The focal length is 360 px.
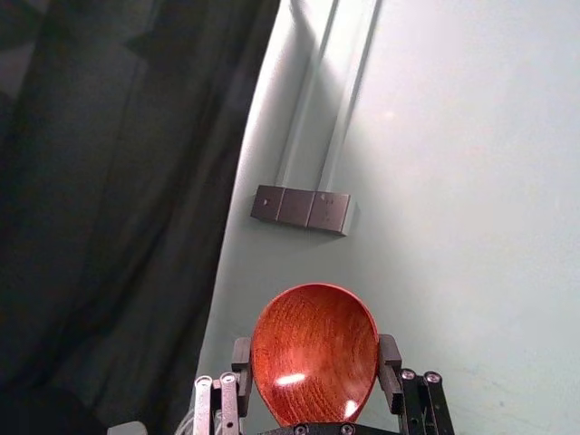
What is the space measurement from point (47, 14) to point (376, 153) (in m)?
0.704

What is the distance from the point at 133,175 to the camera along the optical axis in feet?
2.622

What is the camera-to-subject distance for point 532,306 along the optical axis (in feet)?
1.941

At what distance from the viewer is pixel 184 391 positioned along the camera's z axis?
82.2 cm

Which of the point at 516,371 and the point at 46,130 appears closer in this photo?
the point at 516,371

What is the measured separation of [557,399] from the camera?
0.548 m

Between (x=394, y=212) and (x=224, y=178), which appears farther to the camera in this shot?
(x=224, y=178)

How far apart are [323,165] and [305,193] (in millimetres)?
91

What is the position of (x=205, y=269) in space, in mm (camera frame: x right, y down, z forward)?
(-209, 128, 890)

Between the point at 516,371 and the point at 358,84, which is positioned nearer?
the point at 516,371

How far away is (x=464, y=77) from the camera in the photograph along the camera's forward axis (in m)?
0.737

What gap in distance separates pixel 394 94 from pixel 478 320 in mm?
509

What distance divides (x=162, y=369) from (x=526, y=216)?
836mm

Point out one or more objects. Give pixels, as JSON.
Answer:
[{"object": "bowl", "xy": [314, 349]}]

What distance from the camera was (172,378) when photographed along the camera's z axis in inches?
32.86

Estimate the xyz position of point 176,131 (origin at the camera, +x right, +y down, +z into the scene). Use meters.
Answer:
(-0.271, -0.208, 0.857)

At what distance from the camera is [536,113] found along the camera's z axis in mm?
651

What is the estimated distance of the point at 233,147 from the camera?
3.103ft
